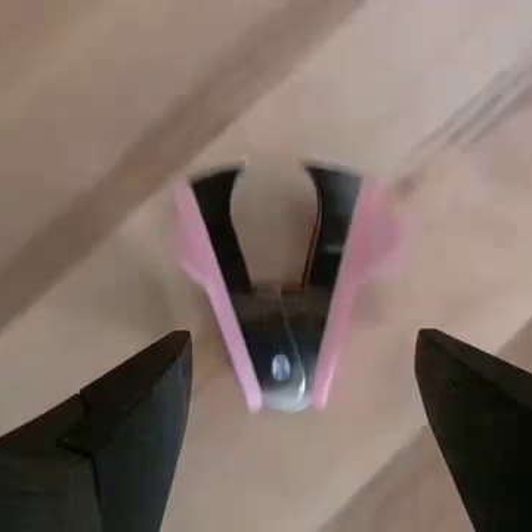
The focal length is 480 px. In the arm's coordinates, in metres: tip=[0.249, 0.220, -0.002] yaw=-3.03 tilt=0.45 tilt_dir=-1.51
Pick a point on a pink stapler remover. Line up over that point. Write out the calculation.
Pink stapler remover: at (284, 302)
Where the gripper would land: (310, 345)
Offset right in the picture ~ -0.007 m
Offset up in the picture ~ 0.010 m
Picture right, in the arm's axes = (cos(yaw), sin(yaw)) = (cos(-3.03), sin(-3.03)) = (-0.994, -0.111)
Picture up, in the arm's axes = (-sin(yaw), cos(yaw)) = (0.111, -0.994)
Move = offset right * picture right + offset up * picture up = -0.007 * (-0.994, -0.111) + 0.010 * (0.111, -0.994) = (0.008, -0.009) m
New position = tip + move = (0.249, 0.220) + (0.008, -0.009) = (0.257, 0.211) m
Distance to move = sqrt(0.008**2 + (-0.009)**2) = 0.012 m
Lined up already (within 0.02 m)? 0.012 < 0.02, so yes
